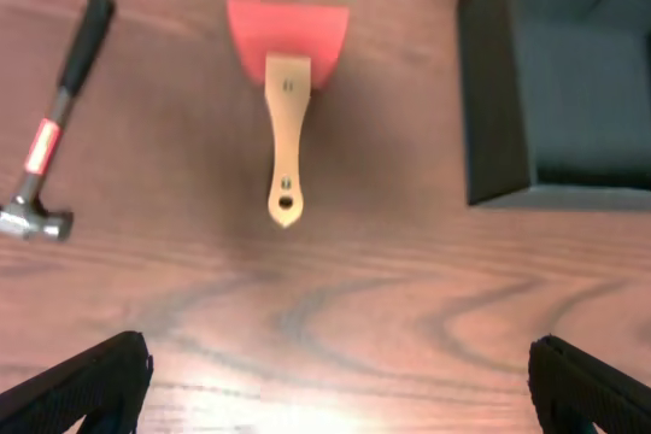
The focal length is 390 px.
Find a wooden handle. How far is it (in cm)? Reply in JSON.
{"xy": [286, 109], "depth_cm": 29.0}
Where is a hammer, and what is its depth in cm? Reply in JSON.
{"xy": [44, 145], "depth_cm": 26.1}
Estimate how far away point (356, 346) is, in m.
0.286
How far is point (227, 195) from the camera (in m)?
0.287
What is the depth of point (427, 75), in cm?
33.3
